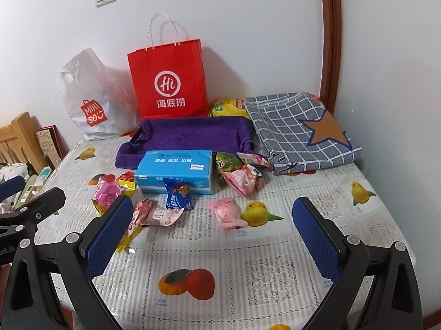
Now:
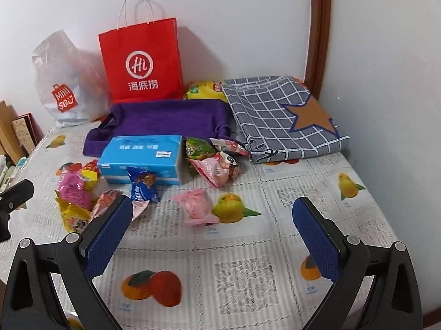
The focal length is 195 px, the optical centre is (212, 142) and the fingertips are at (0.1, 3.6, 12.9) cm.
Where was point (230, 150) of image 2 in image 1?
[256, 163]
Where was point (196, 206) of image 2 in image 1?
[228, 211]
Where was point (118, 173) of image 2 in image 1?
[154, 184]
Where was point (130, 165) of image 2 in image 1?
[166, 176]
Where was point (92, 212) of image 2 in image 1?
[133, 219]
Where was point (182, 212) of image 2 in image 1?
[214, 218]
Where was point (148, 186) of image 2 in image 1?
[183, 195]
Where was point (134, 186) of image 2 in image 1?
[170, 195]
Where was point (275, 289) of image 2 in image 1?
[296, 283]
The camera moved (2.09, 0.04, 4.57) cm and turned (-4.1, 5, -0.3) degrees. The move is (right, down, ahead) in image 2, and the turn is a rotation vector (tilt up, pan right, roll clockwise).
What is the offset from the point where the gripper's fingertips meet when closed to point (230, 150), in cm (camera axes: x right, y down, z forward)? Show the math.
Match in image 1: (256, 163)
Lens distortion: small
Without the rotation = (256, 163) rotated by (4.1, -5, 0.3) degrees = (238, 149)
Disparity in x = 238 − 230 = 8 px, too small to triangulate
Estimated depth ≈ 34.3 cm
Right of the camera = (x − centre x) × depth ÷ focal length = (230 − 212) × 34.3 ÷ 195 = 3.2 cm
Down from the camera = (y − centre y) × depth ÷ focal length = (150 − 142) × 34.3 ÷ 195 = 1.4 cm
From the fingertips = (right, down, depth) − fingertips = (3.2, 1.4, 34.3) − (0.1, 3.6, 12.9) = (3.1, -2.2, 21.4) cm
If I closed now, would that point be between the fingertips? no
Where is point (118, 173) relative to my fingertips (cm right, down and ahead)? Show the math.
Match in image 1: (154, 184)
Lens distortion: too large to triangulate
Estimated depth ≈ 32.4 cm
Right of the camera ≈ -17.2 cm
Down from the camera ≈ 5.8 cm
From the fingertips = (right, down, depth) − fingertips = (-17.2, 5.8, 32.4) − (0.1, 3.6, 12.9) = (-17.3, 2.2, 19.5) cm
If I closed now, would that point be between the fingertips? no
